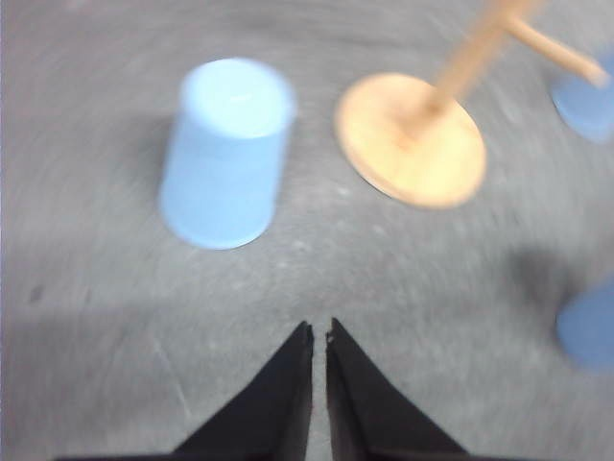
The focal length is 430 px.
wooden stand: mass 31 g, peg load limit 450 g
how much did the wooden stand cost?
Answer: Can't tell its price from the photo.
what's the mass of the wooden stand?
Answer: The wooden stand's mass is 31 g.
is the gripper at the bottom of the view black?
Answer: Yes, it's black.
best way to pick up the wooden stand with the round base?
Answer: Close the jaws around its upright post and lift slowly, keeping clear of the side peg.
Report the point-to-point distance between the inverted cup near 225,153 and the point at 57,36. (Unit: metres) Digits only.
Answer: 0.236
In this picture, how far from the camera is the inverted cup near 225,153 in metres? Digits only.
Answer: 0.246
